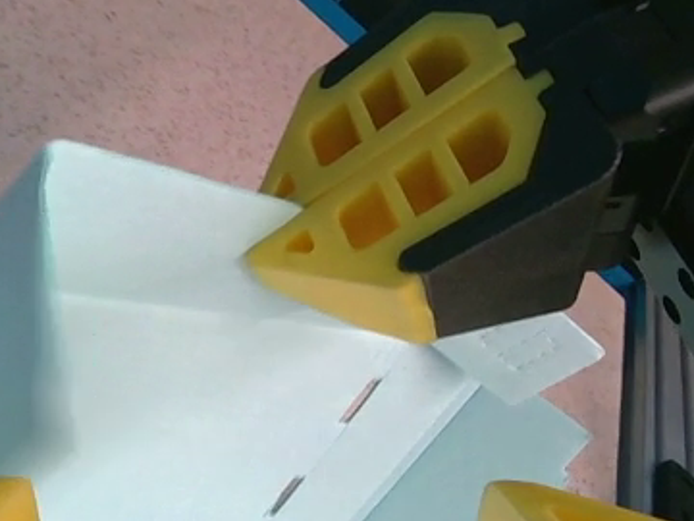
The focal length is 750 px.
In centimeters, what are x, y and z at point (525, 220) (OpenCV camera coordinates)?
(2.8, -0.6, 12.5)

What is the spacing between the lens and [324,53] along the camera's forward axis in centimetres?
57.6

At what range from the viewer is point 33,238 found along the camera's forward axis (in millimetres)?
106

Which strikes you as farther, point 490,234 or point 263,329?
point 263,329

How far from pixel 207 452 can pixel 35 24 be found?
292 millimetres

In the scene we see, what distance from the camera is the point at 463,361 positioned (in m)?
0.231

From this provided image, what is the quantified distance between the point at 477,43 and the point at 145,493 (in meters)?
0.141

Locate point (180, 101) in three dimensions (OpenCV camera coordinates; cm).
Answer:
(-9.8, -9.4, 43.2)

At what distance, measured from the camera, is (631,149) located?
0.443ft

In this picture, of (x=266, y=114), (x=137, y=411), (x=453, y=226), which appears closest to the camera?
(x=453, y=226)

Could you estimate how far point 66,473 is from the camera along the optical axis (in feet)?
0.573

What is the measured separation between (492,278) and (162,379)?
79 mm

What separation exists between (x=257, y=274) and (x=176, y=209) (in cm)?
3.3

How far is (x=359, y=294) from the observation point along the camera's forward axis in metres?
0.140

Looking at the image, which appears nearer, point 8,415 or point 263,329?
point 8,415

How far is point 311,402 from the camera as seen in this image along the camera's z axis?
0.713 feet

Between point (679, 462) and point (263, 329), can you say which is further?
point (679, 462)

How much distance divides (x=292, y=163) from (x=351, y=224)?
1.9 cm

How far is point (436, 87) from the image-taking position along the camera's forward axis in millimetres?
146

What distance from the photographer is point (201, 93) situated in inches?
17.65

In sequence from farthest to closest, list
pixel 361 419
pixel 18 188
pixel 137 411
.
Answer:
1. pixel 361 419
2. pixel 137 411
3. pixel 18 188

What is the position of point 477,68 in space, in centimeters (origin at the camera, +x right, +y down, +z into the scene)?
(2.3, -3.4, 13.6)

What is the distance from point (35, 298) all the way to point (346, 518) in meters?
0.203
